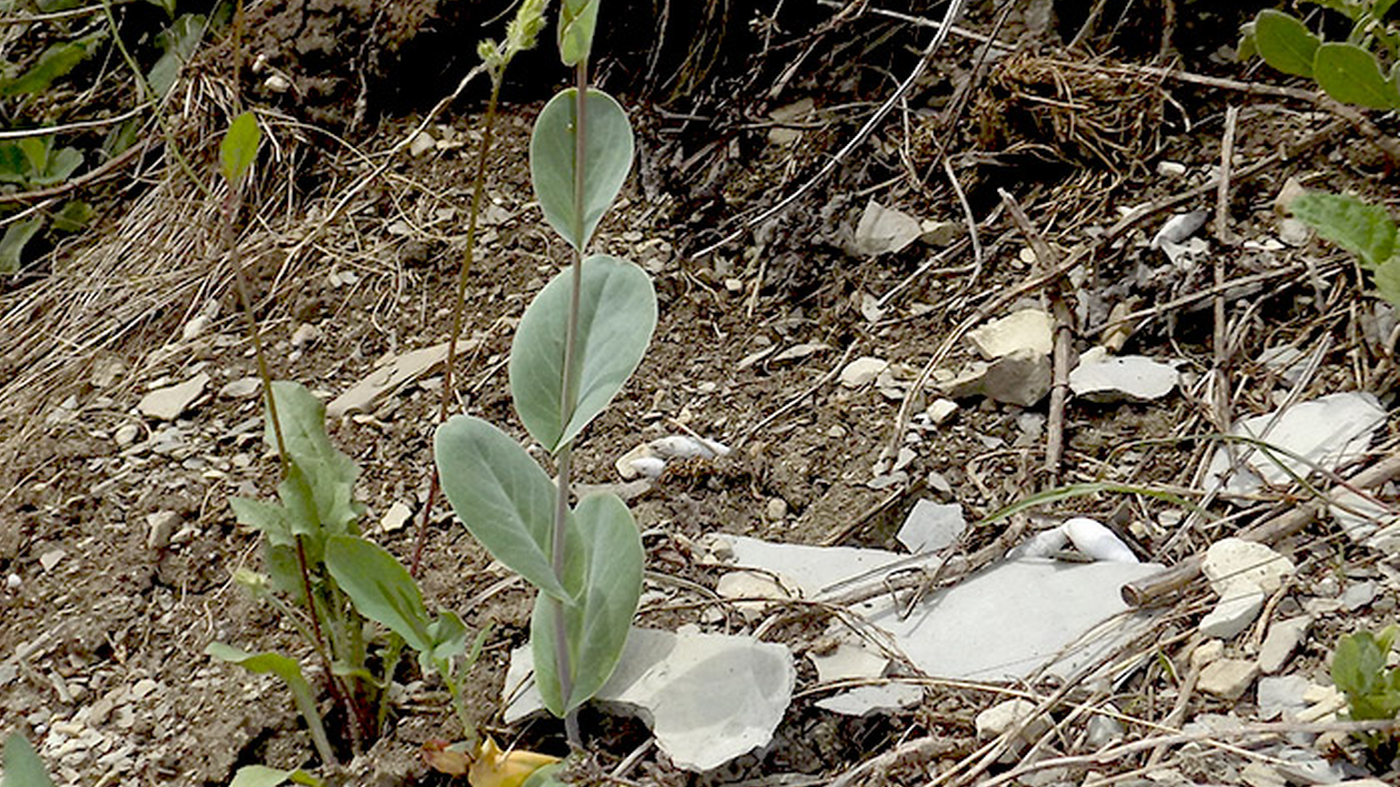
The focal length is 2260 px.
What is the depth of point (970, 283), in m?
0.785
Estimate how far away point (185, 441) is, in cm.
80.4
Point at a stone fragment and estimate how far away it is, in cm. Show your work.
Pixel: (685, 691)
Endpoints: (507, 683), (790, 697)
Size in the image = √((790 − 507)² + (697 − 683)²) = 283 px
Real size ≈ 7.9 cm
Distance = focal length × real size ÷ size in the image = 2260 × 7.9 ÷ 283 = 63.1 cm
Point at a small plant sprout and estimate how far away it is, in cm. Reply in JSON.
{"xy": [561, 353], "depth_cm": 61.3}
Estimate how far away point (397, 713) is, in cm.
66.3
